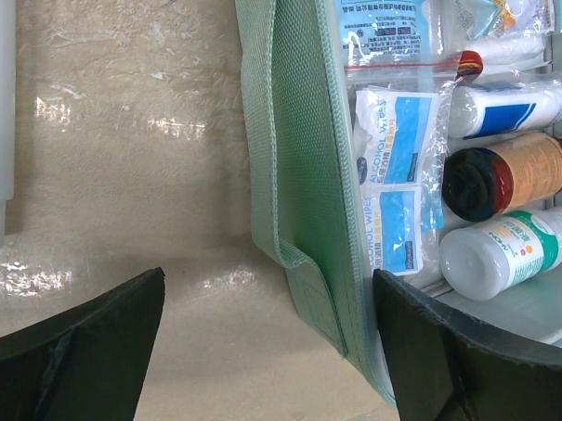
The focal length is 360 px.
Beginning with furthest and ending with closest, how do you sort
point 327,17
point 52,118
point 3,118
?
point 52,118
point 3,118
point 327,17

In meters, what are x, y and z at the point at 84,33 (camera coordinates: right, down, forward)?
(-0.086, -0.078, 0.160)

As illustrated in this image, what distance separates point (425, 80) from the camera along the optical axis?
191mm

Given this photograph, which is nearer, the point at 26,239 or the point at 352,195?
the point at 352,195

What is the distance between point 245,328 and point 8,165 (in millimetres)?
137

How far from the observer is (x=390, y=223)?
0.644 ft

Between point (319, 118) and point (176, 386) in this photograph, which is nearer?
point (319, 118)

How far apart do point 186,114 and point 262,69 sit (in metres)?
0.058

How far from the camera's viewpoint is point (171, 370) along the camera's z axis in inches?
7.58

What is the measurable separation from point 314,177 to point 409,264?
0.323ft

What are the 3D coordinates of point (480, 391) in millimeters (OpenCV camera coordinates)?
(38, 35, 67)

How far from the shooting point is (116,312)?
0.105 meters

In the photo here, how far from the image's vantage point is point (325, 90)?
11.8 cm

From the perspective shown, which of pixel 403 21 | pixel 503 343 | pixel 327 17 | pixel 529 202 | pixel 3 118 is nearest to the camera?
pixel 503 343

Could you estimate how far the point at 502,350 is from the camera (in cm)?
6.9

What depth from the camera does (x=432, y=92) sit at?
19.3 centimetres

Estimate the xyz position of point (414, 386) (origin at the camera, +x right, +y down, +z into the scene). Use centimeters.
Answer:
(3.8, 5.0, 9.9)

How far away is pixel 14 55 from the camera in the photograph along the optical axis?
13.9cm

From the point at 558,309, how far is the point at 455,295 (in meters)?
0.055

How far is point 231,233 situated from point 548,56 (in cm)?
22.8

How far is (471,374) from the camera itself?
7.0 centimetres

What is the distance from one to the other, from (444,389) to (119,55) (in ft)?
0.588

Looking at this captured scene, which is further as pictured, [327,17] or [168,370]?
[168,370]
